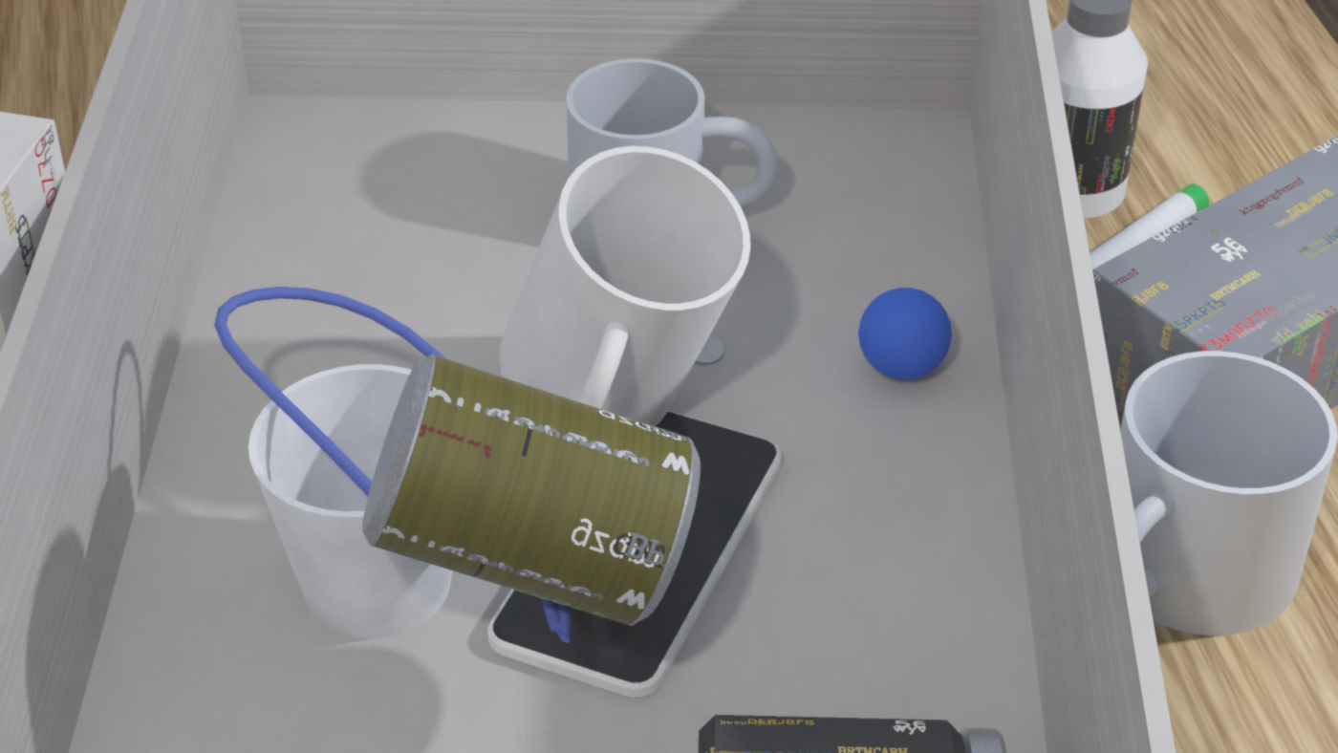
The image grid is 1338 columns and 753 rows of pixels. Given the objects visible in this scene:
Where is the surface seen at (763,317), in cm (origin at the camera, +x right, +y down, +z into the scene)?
(4.5, -2.8, 111.4)

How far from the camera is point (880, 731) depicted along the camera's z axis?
2.778ft

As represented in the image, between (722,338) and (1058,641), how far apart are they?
10.61 inches

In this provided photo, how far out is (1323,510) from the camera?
102.4 centimetres

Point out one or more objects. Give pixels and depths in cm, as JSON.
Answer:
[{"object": "can", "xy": [532, 491], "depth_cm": 83.3}]

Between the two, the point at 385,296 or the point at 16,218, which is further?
the point at 385,296

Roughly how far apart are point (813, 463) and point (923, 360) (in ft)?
0.234

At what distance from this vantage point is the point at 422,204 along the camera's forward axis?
1.179 m

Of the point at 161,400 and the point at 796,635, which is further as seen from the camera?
the point at 161,400

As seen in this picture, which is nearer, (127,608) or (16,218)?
(16,218)

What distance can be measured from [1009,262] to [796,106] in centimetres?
22.0

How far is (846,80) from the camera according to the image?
123.2 cm

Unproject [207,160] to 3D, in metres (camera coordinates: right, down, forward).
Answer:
(-0.228, -0.107, 1.149)

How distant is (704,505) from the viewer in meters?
1.009

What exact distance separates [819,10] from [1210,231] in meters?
0.253

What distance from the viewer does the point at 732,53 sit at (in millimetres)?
1222

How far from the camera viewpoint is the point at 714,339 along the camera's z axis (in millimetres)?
1099

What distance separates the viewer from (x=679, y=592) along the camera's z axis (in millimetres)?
971
